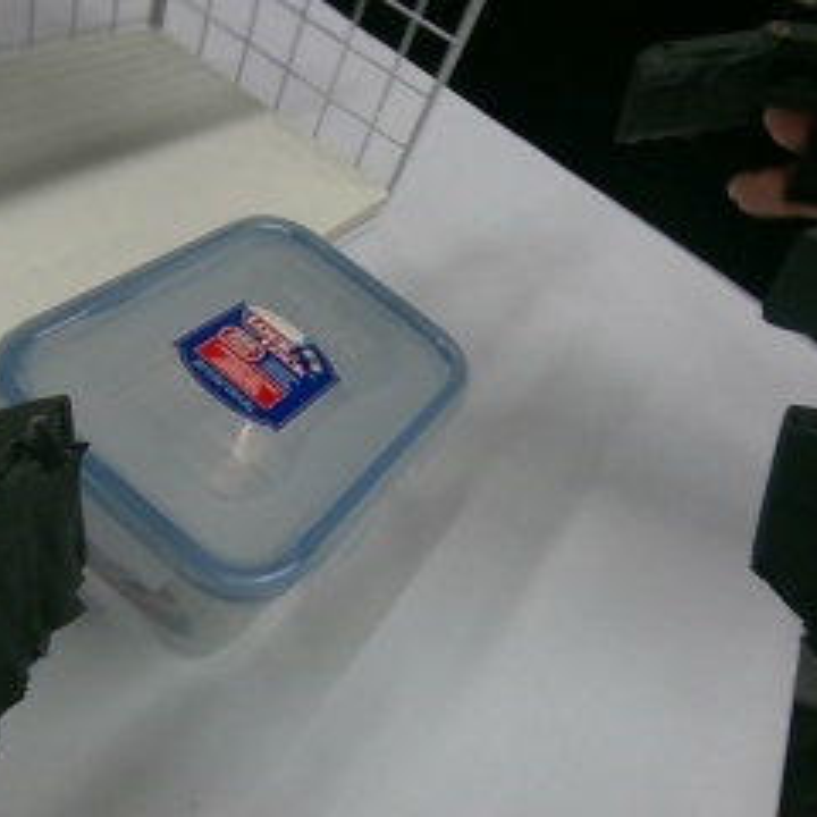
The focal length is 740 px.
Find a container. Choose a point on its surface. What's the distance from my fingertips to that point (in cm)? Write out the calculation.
Where the fingertips would meet: pixel (417, 451), depth ≈ 11.2 cm
Container: pixel (263, 382), depth ≈ 19.3 cm
Forward = object depth - fingertip depth = 19.3 - 11.2 = 8.1 cm
Right of the fingertips ≈ -3.2 cm
Down from the fingertips ≈ -1.3 cm
Straight-line distance = √(forward² + right² + down²) = √(8.1² + (-3.2)² + (-1.3)²) = 8.8 cm
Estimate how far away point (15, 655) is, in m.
0.076
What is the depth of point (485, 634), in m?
0.235
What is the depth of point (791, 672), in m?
0.275
